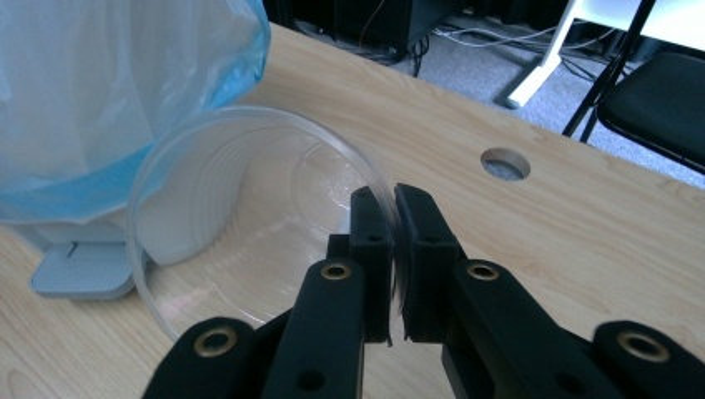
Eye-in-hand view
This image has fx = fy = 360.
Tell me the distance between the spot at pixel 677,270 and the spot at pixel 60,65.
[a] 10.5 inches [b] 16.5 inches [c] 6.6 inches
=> [b]
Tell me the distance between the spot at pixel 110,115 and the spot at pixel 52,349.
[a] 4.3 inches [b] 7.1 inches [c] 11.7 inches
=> [b]
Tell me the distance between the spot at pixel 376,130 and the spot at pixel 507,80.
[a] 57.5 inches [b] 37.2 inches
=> [a]
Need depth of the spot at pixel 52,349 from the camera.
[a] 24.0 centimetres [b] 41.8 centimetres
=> [a]
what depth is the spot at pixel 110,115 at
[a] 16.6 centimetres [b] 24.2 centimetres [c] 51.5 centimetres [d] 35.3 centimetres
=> [a]
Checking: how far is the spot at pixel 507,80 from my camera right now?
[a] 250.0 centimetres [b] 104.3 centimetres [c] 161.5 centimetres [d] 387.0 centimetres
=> [c]
